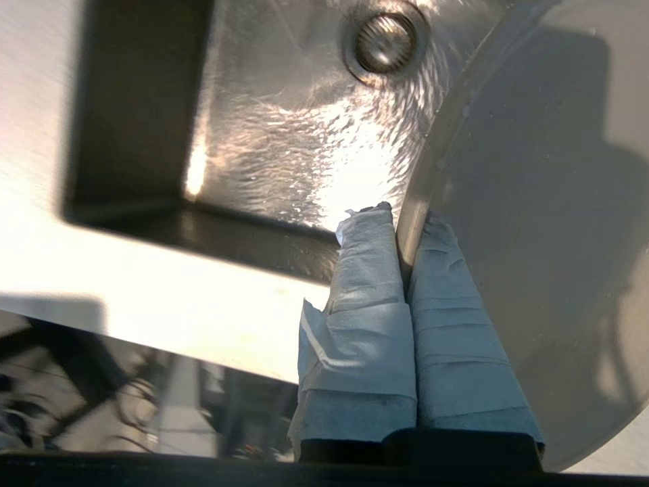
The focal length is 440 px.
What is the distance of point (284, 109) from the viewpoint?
601 millimetres

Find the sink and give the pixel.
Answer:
(301, 135)

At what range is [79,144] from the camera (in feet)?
1.441

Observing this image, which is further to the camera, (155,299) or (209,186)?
(209,186)

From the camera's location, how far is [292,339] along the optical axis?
1.350 ft

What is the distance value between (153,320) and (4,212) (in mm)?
172

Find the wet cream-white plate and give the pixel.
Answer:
(598, 224)

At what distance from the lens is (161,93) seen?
55.1cm

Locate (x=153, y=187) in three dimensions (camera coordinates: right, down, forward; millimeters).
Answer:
(-217, -72, 571)

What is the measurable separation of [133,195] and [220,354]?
0.237m

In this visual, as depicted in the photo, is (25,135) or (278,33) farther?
(278,33)

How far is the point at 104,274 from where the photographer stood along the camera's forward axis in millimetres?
423

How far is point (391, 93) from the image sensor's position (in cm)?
57.6

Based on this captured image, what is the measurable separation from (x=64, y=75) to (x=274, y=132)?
10.19 inches

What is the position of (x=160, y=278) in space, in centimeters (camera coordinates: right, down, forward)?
(-15.2, 3.2, 41.6)

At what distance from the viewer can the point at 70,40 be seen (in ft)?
1.329

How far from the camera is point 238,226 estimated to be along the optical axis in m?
0.578

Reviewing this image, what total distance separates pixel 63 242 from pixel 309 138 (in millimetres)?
319
